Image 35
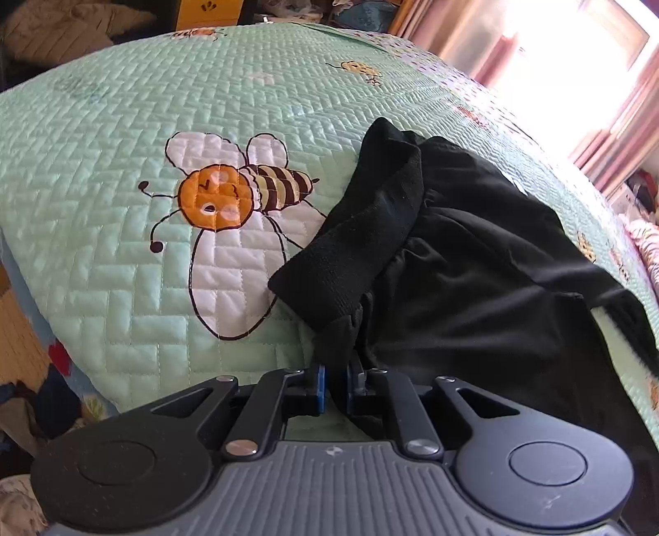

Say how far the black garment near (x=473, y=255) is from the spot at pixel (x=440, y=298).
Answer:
7.0 cm
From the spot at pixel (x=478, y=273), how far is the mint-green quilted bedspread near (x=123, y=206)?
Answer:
26.7 cm
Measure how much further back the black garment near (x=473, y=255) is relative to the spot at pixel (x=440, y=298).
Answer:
4.1 cm
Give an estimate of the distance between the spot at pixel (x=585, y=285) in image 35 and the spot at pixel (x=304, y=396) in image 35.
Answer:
41.4 cm
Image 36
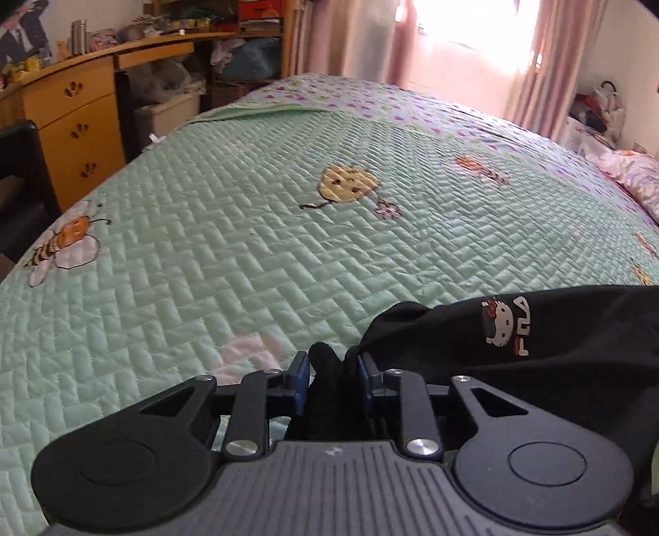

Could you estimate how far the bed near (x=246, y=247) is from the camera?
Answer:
25.7 cm
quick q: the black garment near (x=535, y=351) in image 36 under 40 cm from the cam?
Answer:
yes
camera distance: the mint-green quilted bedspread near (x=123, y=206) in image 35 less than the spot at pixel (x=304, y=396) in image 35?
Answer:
no
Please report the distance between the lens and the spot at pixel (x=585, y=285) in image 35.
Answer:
31.2 cm
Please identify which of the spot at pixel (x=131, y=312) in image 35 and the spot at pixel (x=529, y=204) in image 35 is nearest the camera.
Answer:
the spot at pixel (x=131, y=312) in image 35
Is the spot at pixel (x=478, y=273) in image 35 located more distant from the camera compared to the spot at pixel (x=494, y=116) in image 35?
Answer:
no
